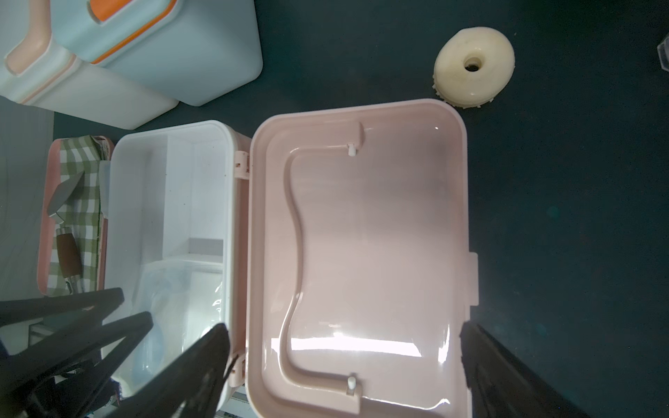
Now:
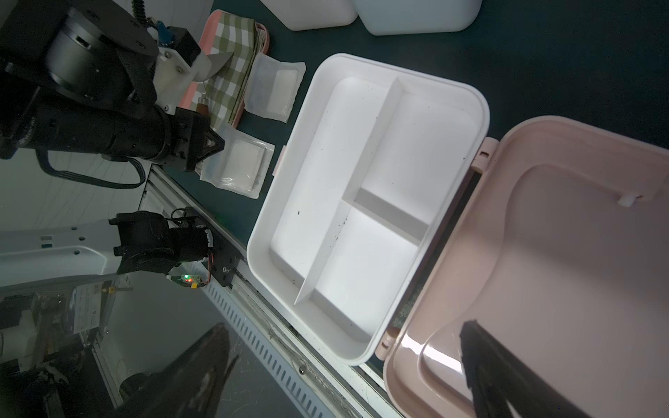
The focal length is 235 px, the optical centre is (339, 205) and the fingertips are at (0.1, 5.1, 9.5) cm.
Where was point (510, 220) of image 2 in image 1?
[292, 203]
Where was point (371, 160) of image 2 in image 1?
[189, 210]
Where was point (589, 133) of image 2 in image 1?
[309, 117]
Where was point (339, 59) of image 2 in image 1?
[125, 140]
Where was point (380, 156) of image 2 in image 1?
[194, 203]
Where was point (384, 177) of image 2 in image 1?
[202, 219]
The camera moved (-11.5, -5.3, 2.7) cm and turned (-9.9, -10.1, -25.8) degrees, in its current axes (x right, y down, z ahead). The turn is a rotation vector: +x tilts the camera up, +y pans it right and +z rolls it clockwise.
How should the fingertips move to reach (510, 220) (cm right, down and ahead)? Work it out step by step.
Same point in image 1: (292, 203)
Lens distortion: small
Corrected for the turn = (292, 203) rotated by (9.9, 10.1, 25.8) degrees = (347, 152)
Disparity in x = 347 - 510 = -163 px
Pixels from centre = 347 - 339 = 8 px
Depth = (focal length · move right - pixels from centre · move ahead) / disparity = (235 · (-11.5) - 8 · 2.7) / (-163) = (-2702.5 - 21.6) / (-163) = -2724.1 / (-163) = 16.7 cm
Right of the camera = (x - centre x) · depth / focal length = (510 - 339) · 16.7 / 235 = 12.2 cm
Down from the camera = (y - centre y) · depth / focal length = (220 - 205) · 16.7 / 235 = 1.1 cm
Offset = (right, down, depth) - fingertips = (12.2, 1.1, 16.7) - (0.1, 5.1, 9.5) = (12.1, -4.0, 7.2) cm
Between the fingers? no
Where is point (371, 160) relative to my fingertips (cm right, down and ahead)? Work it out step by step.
Same point in image 1: (189, 210)
Lens distortion: small
Corrected for the turn = (189, 210) rotated by (9.9, 10.1, 25.8) degrees = (257, 118)
Disparity in x = 257 - 371 = -114 px
Pixels from centre = 257 - 339 = -82 px
Depth = (focal length · move right - pixels from centre · move ahead) / disparity = (235 · (-11.5) - (-82) · 2.7) / (-114) = (-2702.5 - (-221.4)) / (-114) = -2481.1 / (-114) = 21.8 cm
Right of the camera ≈ 3.0 cm
Down from the camera ≈ -3.9 cm
Offset = (right, down, depth) - fingertips = (3.0, -3.9, 21.8) - (0.1, 5.1, 9.5) = (2.9, -9.0, 12.3) cm
Between the fingers? no
